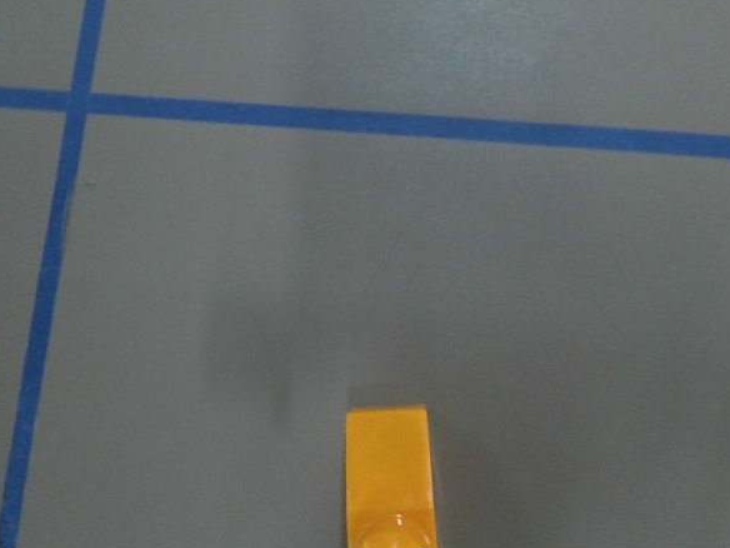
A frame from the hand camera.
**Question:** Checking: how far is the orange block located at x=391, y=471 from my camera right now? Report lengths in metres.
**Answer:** around 0.207 m

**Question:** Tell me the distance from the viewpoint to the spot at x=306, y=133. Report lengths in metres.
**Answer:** around 0.257 m

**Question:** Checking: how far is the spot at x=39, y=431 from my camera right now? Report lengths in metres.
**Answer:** around 0.251 m

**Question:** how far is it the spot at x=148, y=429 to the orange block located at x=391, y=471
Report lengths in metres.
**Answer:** around 0.110 m

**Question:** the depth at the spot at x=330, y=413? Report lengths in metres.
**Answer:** around 0.242 m

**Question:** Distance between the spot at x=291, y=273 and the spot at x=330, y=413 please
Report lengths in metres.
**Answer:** around 0.062 m

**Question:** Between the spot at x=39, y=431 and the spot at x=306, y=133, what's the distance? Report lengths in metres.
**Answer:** around 0.175 m

